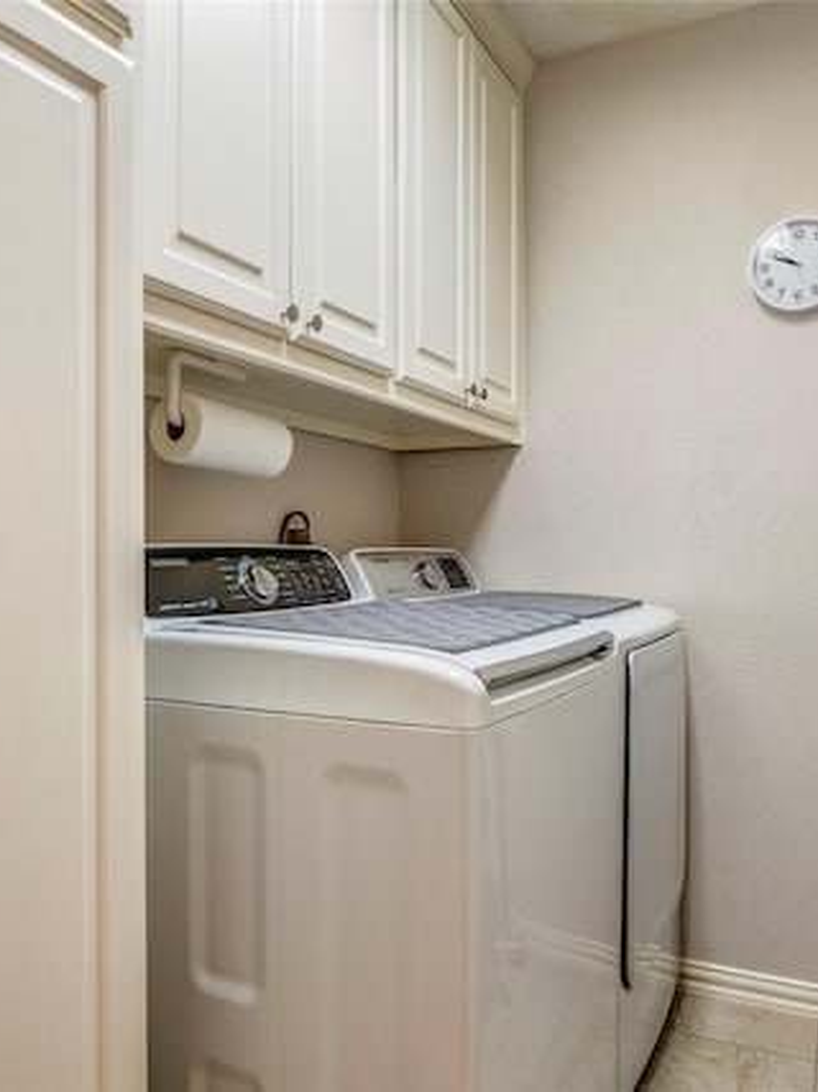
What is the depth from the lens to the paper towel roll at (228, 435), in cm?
147.2
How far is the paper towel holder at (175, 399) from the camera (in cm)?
143.4
